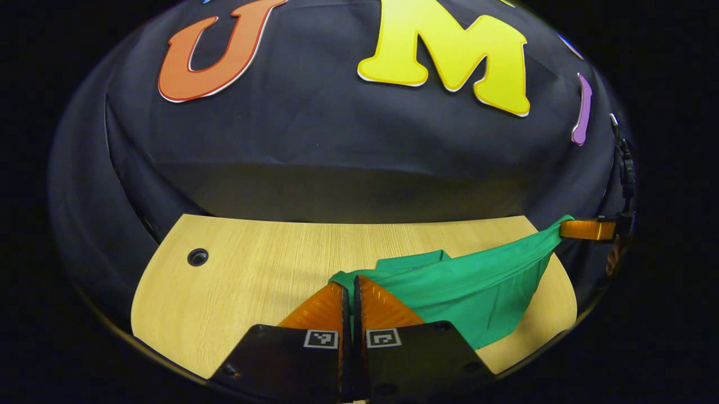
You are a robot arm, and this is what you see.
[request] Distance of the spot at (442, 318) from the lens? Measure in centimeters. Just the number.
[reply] 16.8
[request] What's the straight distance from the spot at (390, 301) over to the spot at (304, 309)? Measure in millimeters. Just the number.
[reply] 52
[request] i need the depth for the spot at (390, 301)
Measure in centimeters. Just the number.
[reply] 9.5
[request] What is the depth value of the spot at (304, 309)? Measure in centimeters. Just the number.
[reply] 8.4
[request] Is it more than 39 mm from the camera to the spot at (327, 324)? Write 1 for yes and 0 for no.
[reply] 1
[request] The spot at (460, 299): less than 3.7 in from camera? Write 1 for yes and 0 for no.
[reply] 0
